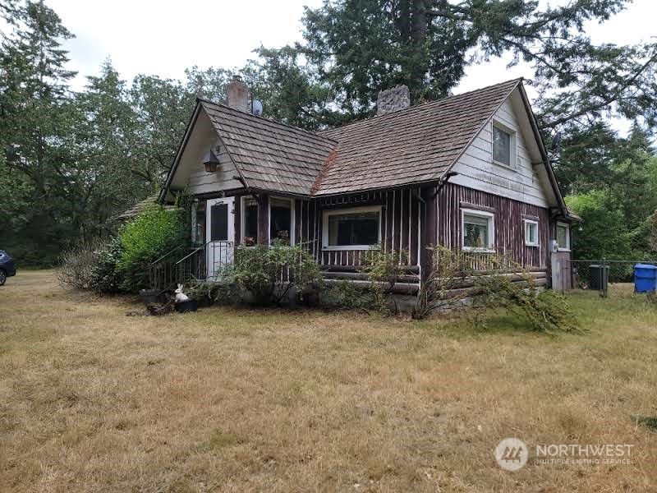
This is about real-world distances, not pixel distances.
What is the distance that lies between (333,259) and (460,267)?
3.39 meters

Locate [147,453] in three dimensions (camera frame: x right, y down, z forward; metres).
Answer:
(-1.29, 1.47, 2.95)

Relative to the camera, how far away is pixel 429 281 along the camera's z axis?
847 cm

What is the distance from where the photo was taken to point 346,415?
11.8 ft

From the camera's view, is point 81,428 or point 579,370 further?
point 579,370

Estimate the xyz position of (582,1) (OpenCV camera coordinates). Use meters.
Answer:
(12.15, -11.72, 19.88)

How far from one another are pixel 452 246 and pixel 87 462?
8051 mm

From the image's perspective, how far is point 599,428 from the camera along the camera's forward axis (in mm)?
3266

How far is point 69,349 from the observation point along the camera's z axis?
5887mm

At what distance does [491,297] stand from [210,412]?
18.1 feet

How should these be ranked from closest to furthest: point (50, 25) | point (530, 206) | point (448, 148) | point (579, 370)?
point (579, 370), point (448, 148), point (50, 25), point (530, 206)

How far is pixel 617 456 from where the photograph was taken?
2881mm

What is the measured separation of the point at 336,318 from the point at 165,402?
494 cm

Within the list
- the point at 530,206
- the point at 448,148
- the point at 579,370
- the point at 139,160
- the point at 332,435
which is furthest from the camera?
the point at 139,160

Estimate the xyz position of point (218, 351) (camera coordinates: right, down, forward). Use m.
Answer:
(-1.53, 1.46, 5.80)

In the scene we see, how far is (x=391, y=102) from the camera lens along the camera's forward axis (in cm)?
1535

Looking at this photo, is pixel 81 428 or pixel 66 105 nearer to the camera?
pixel 81 428

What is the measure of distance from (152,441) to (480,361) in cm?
390

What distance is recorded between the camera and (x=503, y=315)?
8.56 m

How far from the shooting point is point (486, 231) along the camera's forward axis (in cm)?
1100

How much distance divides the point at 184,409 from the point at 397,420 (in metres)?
1.88

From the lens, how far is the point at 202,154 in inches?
450

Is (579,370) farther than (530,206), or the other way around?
(530,206)
